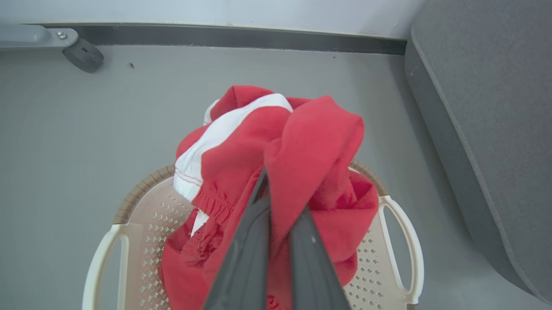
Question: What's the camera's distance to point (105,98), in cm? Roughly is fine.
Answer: 36 centimetres.

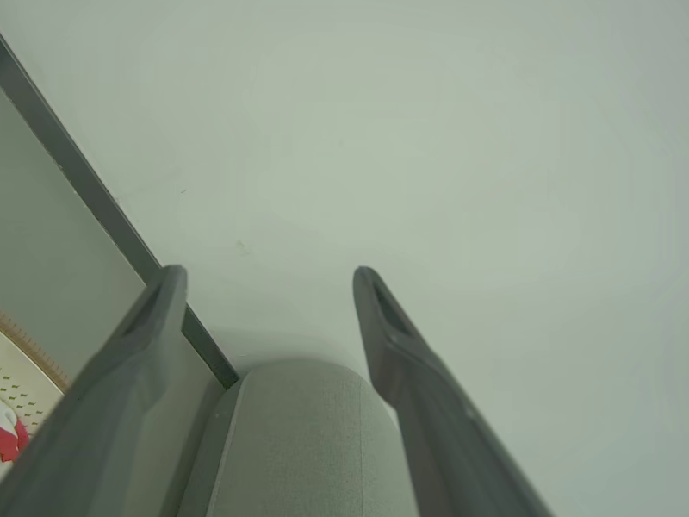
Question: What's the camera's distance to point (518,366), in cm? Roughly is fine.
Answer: 81 centimetres.

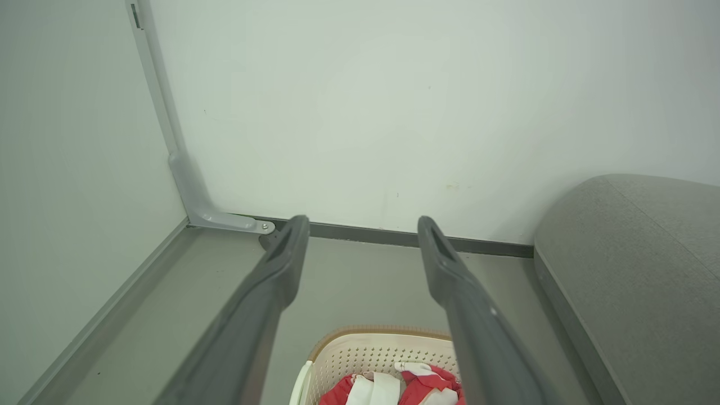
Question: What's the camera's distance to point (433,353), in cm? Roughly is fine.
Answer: 44 centimetres.

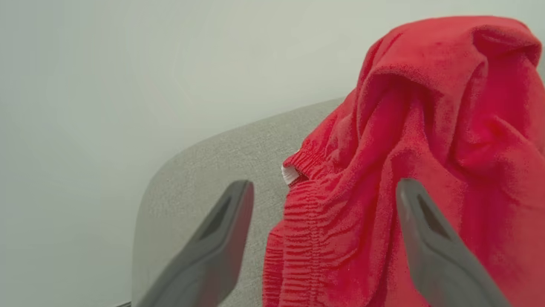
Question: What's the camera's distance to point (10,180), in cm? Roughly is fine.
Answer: 47 centimetres.

